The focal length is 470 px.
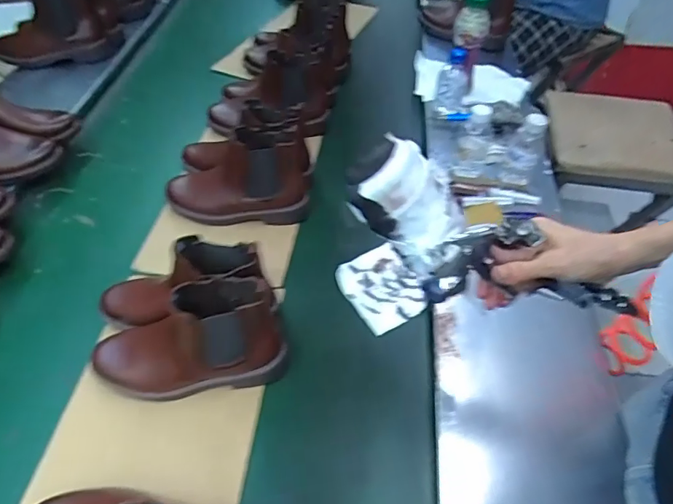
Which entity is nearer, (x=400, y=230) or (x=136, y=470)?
(x=400, y=230)

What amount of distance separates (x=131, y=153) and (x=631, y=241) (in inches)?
37.31

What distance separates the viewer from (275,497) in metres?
0.56

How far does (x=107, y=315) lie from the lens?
67.9 cm

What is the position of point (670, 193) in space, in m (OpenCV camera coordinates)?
(0.758, -0.133, 1.074)

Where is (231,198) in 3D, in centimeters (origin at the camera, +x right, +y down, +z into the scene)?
(-17.9, -9.2, 81.0)

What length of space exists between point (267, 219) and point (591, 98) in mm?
914

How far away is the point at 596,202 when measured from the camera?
4.760ft

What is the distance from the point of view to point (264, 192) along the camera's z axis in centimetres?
81.1

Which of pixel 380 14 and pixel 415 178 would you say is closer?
pixel 415 178

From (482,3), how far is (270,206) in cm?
61.2

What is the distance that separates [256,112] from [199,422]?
0.51m

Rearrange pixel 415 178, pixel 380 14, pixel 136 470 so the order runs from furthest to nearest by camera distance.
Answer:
pixel 380 14 > pixel 136 470 > pixel 415 178

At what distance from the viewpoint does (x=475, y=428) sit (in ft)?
2.55

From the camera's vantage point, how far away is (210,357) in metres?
0.58

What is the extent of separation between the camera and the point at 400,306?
2.395 feet

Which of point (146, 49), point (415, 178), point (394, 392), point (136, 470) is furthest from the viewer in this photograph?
point (146, 49)

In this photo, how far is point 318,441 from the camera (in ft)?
2.00

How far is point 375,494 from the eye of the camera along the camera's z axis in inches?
22.68

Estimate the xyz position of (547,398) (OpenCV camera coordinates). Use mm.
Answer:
(339, 235, 761)

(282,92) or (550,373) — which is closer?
(550,373)

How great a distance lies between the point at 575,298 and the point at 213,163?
67.8 cm

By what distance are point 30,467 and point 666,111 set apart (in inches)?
56.49
